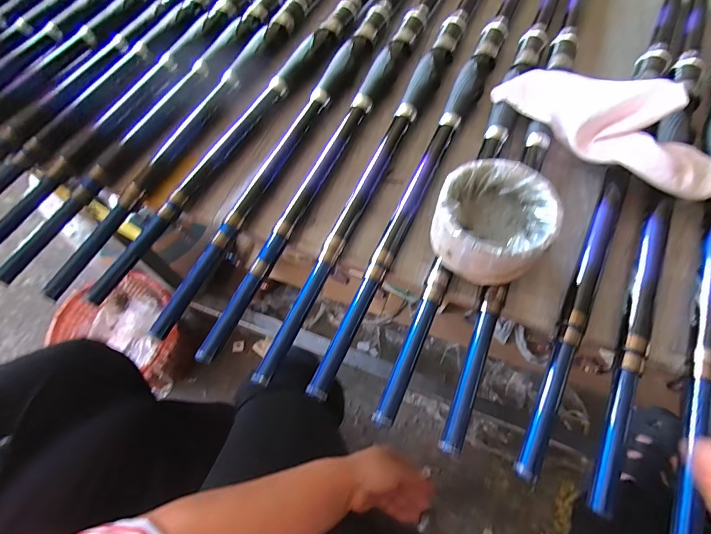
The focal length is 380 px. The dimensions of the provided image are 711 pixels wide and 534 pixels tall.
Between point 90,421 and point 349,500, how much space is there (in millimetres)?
363

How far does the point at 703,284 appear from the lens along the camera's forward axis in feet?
0.993

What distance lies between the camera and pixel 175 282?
0.925 meters

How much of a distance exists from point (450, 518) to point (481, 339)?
2.681ft

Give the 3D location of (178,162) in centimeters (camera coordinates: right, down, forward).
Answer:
(-18.1, -10.8, 37.9)

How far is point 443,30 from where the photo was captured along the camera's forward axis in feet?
1.436

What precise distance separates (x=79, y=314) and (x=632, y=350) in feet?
3.397

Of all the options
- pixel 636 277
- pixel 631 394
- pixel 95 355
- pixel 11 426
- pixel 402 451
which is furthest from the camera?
pixel 402 451

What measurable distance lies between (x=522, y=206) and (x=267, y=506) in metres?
0.364

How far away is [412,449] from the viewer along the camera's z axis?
98.2 centimetres

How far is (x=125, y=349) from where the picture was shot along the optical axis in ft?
2.955

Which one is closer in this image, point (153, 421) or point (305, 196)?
point (305, 196)

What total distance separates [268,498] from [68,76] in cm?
52.5

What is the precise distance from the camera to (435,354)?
106.7 centimetres

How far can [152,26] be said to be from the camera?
17.83 inches

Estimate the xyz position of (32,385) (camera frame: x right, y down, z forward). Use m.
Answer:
(-0.420, 0.152, 0.491)

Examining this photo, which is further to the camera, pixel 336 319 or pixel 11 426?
pixel 336 319

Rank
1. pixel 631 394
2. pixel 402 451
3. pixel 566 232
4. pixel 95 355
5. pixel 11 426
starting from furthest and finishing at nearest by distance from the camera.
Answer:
pixel 402 451
pixel 95 355
pixel 11 426
pixel 566 232
pixel 631 394

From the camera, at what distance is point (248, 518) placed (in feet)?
1.217

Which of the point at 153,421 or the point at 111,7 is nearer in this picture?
the point at 111,7

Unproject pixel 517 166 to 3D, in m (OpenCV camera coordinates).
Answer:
(0.121, -0.076, 0.287)

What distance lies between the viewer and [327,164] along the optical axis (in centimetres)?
36.2

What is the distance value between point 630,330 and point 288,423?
478 millimetres
